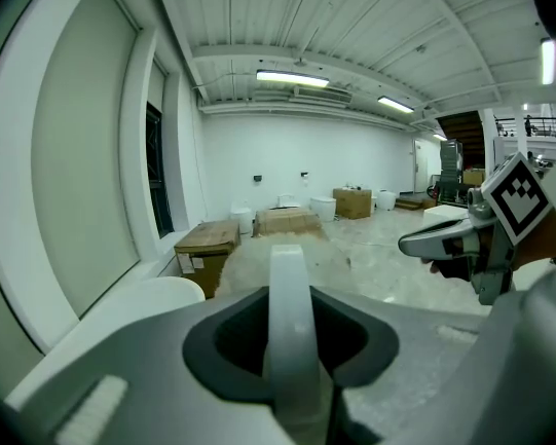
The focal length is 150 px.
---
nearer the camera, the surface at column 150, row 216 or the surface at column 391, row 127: the surface at column 150, row 216
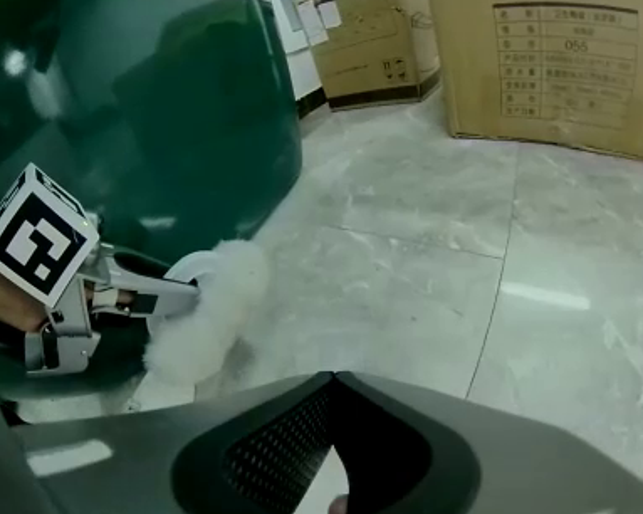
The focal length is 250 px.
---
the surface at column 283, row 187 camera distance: 2 ft
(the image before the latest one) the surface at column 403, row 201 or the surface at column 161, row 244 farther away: the surface at column 403, row 201
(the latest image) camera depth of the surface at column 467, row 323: 1 ft
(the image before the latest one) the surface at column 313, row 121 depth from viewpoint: 10 ft
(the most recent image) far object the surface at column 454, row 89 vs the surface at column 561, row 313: the surface at column 454, row 89
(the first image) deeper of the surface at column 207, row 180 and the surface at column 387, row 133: the surface at column 387, row 133
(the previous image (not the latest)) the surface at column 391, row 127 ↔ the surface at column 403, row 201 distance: 7 ft
